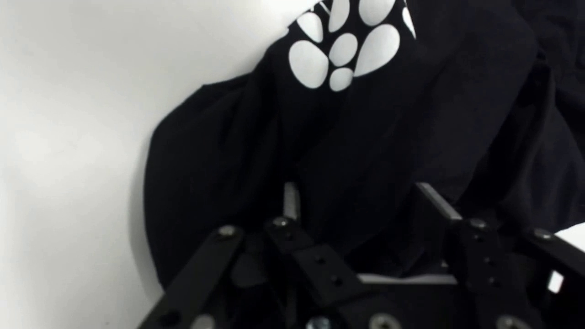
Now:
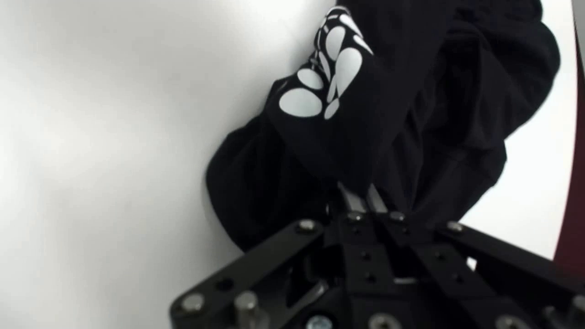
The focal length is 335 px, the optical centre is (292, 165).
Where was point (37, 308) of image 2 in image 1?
out of view
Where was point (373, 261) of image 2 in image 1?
on the gripper
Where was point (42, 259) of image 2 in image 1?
out of view
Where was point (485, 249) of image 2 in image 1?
on the gripper
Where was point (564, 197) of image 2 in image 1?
out of view
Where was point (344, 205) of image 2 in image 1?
on the gripper
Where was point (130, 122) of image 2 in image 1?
out of view
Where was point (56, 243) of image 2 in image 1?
out of view
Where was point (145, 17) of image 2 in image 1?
[31, 61]
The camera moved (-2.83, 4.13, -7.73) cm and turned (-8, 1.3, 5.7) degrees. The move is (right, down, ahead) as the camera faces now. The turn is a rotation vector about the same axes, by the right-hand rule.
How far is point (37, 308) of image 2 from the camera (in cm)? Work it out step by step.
Match in image 1: out of view, so can't triangulate
Depth by eye ≈ 20.5 cm
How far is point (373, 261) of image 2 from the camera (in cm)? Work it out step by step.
Match in image 1: it moves with the camera, so can't triangulate
Depth by eye ≈ 9.7 cm
